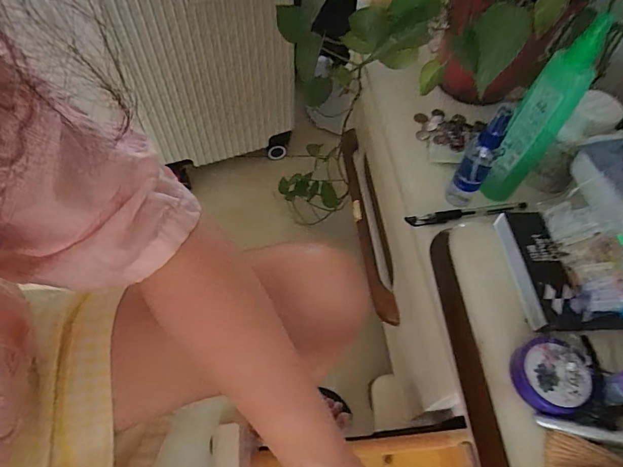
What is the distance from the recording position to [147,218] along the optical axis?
0.856ft

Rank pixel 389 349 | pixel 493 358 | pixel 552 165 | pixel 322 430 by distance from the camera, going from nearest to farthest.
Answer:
1. pixel 322 430
2. pixel 493 358
3. pixel 552 165
4. pixel 389 349

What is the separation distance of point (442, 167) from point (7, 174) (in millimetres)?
432

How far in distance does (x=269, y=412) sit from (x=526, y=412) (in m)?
0.18

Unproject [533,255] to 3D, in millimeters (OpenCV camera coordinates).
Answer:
(189, 18, 336)

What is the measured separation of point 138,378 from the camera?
0.35 metres

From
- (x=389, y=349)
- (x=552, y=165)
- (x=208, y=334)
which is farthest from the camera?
(x=389, y=349)

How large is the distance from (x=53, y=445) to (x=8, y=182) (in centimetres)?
26.5

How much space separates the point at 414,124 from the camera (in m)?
0.56

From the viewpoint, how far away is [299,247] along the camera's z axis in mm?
355

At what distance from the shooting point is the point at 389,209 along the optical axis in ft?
1.73

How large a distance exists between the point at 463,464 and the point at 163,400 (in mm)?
354

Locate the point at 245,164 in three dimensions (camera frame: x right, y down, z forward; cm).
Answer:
(-17.2, -17.8, 102.6)

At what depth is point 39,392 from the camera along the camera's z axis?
341 mm

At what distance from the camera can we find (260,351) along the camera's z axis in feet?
0.88

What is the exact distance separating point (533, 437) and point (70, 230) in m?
0.33

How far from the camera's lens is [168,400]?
0.37 metres

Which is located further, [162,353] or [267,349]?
[162,353]

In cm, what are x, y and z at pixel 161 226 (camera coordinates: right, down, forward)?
(-10.2, -0.5, 27.0)

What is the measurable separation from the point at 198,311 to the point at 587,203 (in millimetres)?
322

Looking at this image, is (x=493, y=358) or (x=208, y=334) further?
(x=493, y=358)

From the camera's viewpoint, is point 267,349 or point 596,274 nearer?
point 267,349

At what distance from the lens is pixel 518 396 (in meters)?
0.29
